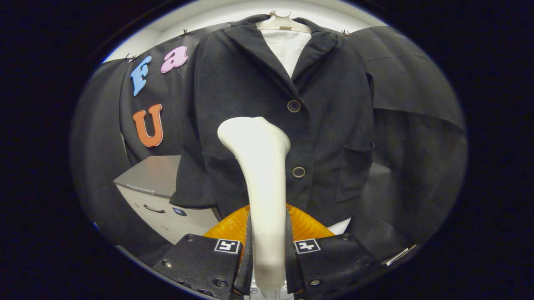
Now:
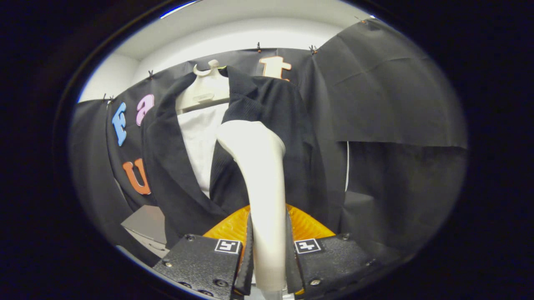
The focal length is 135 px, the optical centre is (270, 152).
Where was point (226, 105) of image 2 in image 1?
[307, 33]
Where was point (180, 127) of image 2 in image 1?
[263, 35]
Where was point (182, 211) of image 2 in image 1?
[238, 107]
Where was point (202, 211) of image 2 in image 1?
[273, 105]
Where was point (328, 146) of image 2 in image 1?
hidden
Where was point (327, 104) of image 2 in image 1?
hidden
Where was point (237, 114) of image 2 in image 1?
[321, 38]
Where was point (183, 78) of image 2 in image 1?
[259, 15]
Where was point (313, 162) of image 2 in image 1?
[371, 90]
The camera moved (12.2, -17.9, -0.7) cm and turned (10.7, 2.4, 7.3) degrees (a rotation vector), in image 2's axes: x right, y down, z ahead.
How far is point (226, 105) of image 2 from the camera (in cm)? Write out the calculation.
Match in image 1: (307, 33)
Lens distortion: too large to triangulate
Depth ≈ 23.3 cm
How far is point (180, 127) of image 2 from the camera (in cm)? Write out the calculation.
Match in image 1: (263, 35)
Lens distortion: too large to triangulate
Depth ≈ 21.8 cm
